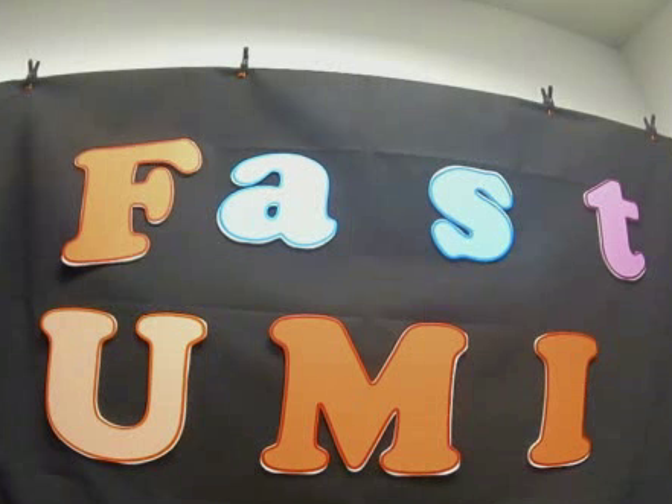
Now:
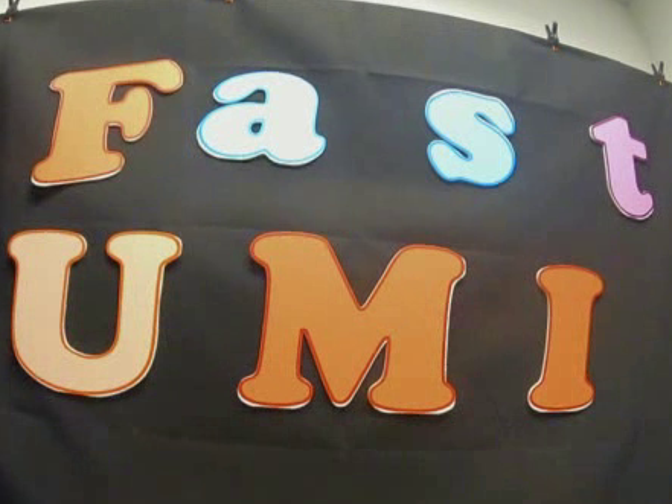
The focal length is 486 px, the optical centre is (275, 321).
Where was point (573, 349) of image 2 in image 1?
[570, 408]
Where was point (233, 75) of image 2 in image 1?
[249, 156]
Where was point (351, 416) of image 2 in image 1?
[364, 479]
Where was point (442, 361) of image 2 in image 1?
[447, 428]
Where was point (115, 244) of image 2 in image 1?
[144, 325]
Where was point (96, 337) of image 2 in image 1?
[128, 410]
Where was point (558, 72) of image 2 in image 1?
[554, 137]
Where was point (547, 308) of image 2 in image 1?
[545, 373]
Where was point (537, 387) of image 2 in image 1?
[536, 445]
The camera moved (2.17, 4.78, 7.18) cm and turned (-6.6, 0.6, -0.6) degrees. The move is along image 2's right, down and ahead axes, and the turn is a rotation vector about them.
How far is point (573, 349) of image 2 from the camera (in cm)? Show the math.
In image 1: (570, 408)
Lens distortion: too large to triangulate
Depth ≈ 76.7 cm
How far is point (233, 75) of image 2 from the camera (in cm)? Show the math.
In image 1: (249, 156)
Lens distortion: too large to triangulate
Depth ≈ 80.8 cm
